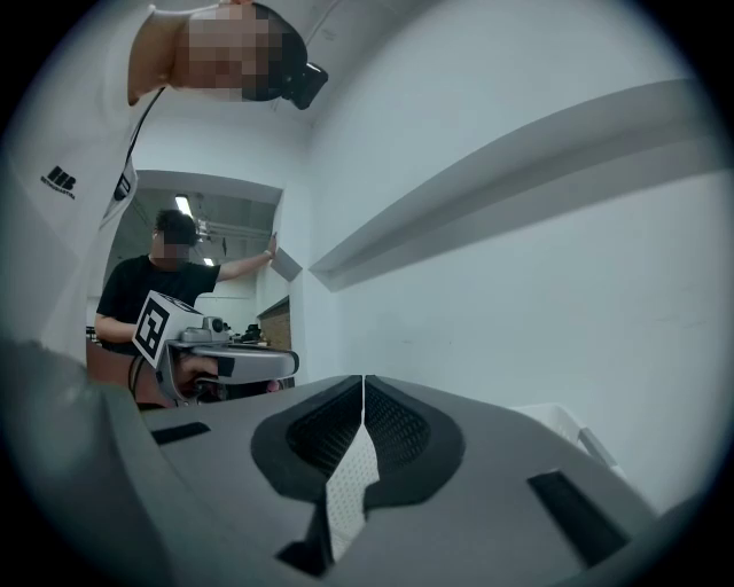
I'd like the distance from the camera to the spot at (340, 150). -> Roughly 811 millimetres.
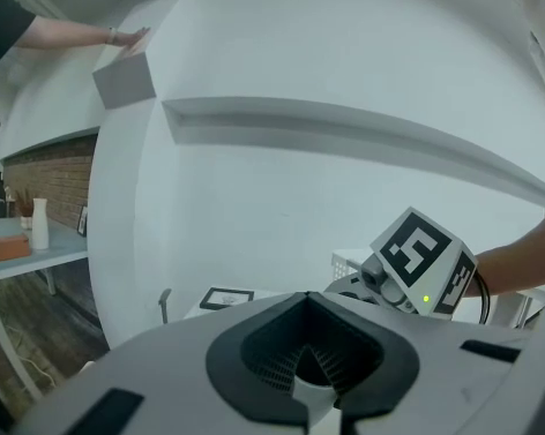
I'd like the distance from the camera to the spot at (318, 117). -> Roughly 675 millimetres.
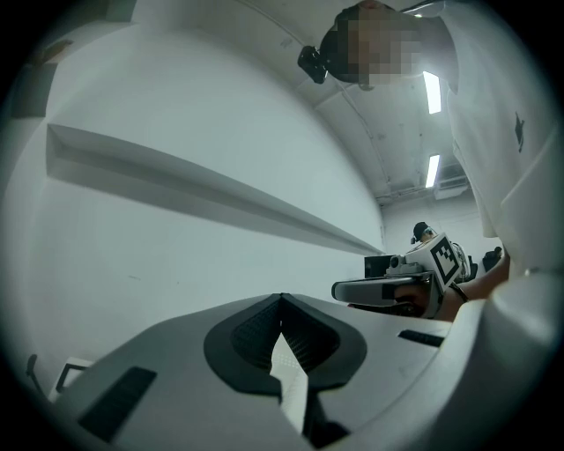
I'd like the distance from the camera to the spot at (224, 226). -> Roughly 622 millimetres.
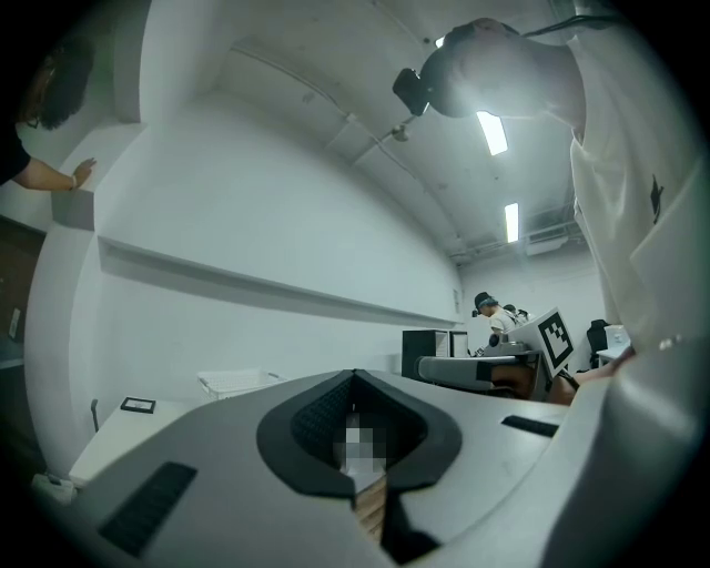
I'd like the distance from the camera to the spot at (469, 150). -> Roughly 1667 millimetres.
